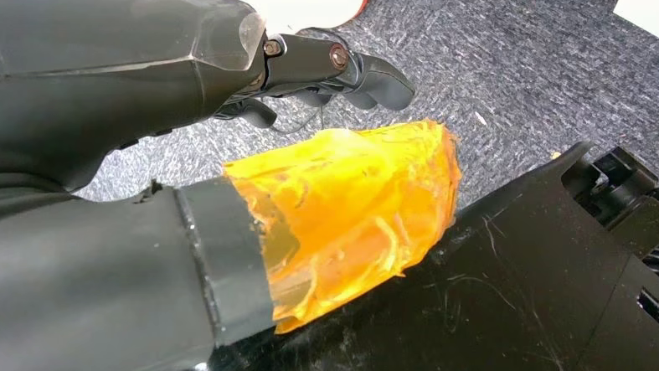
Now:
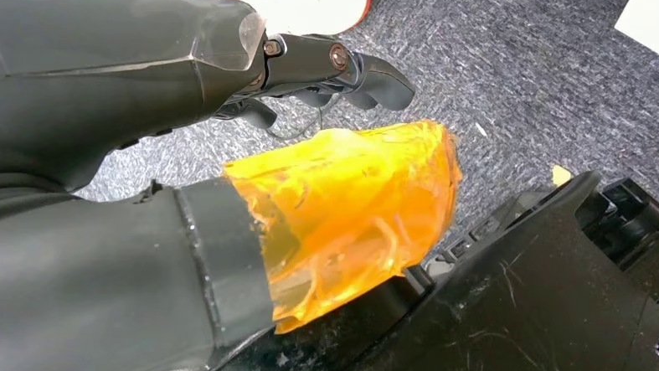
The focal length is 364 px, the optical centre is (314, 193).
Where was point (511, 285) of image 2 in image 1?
[492, 236]
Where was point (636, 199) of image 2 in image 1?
[625, 166]
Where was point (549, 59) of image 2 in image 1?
[548, 45]
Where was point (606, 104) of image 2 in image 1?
[606, 89]
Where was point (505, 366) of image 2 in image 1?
[483, 307]
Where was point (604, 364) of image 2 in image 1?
[582, 310]
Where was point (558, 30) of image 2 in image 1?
[556, 16]
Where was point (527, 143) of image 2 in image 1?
[527, 131]
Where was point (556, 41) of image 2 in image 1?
[555, 27]
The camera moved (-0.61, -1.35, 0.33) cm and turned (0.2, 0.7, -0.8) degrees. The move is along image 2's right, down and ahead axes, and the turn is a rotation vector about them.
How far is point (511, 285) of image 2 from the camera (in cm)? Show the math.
Same point in image 1: (492, 236)
Lens distortion: small
Without the rotation = (492, 236) rotated by (-0.2, -0.7, 0.8) degrees = (486, 239)
Shift in y = 239 - 285 = -46 px
Pixels from centre = 239 - 193 = 46 px
Depth = (focal length * move down - pixels from centre * move ahead) / shift = (364 * (-1.35) - 46 * 0.33) / (-46) = (-491.4 - 15.18) / (-46) = -506.58 / (-46) = 11.0 cm
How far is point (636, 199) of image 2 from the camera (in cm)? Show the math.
Same point in image 1: (625, 166)
Lens distortion: small
Without the rotation = (625, 166) rotated by (-0.2, -0.7, 0.8) degrees = (618, 172)
Shift in y = 172 - 199 = -27 px
Pixels from centre = 172 - 193 = -21 px
Depth = (focal length * move down - pixels from centre * move ahead) / shift = (364 * (-1.35) - (-21) * 0.33) / (-27) = (-491.4 - (-6.93)) / (-27) = -484.47 / (-27) = 17.9 cm
